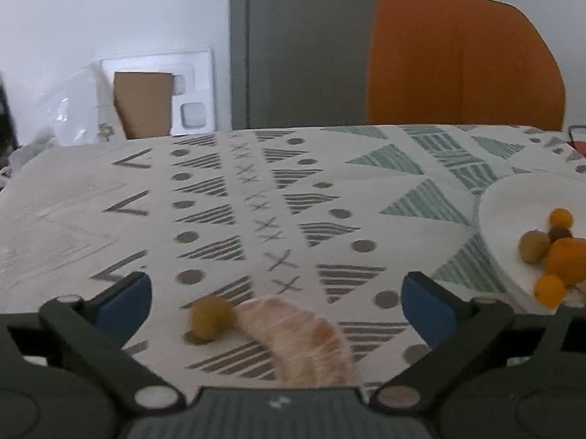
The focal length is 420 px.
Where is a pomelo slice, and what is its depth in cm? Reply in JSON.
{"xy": [300, 336], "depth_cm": 22.1}
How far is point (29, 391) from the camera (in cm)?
5.3
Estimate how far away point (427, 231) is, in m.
0.318
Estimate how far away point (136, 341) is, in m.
0.225
